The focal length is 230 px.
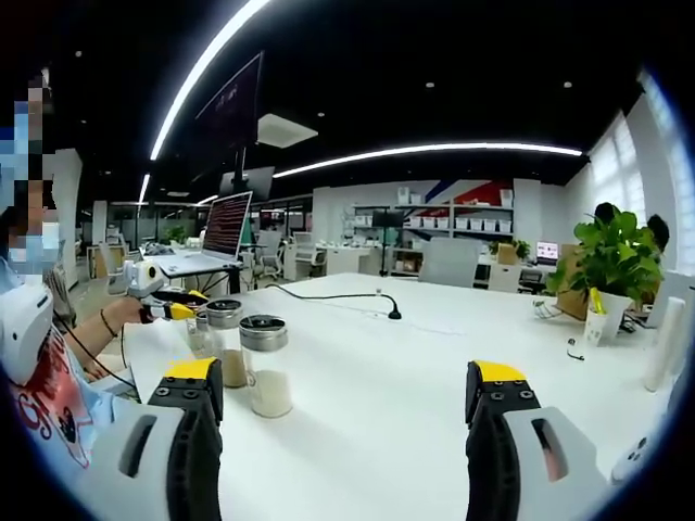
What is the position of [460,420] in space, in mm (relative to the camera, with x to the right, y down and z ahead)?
(150, 208, 214)

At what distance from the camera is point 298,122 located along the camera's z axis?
2.766 metres

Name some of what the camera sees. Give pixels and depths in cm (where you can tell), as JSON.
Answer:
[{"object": "green potted plant", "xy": [611, 271]}, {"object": "open laptop", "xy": [218, 233], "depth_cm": 81.0}, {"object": "black cable", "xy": [337, 296]}]

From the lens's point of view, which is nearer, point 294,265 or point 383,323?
point 383,323

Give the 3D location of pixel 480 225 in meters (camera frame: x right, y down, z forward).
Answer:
(2.911, -0.754, 4.292)

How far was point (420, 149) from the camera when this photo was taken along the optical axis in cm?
333.1

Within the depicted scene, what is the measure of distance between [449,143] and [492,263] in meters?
1.955

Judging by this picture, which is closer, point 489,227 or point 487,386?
point 487,386

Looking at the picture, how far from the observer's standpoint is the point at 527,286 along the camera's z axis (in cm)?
218.2

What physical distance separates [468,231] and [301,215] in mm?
4116

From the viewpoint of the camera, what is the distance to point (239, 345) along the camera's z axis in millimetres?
277

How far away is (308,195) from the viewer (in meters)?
6.100

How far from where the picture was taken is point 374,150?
3801 mm

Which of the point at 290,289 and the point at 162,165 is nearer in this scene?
the point at 290,289

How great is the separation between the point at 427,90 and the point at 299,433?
10.121 ft

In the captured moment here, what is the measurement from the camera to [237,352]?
0.277 m

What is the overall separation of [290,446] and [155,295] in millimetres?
397

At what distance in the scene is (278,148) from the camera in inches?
159.86
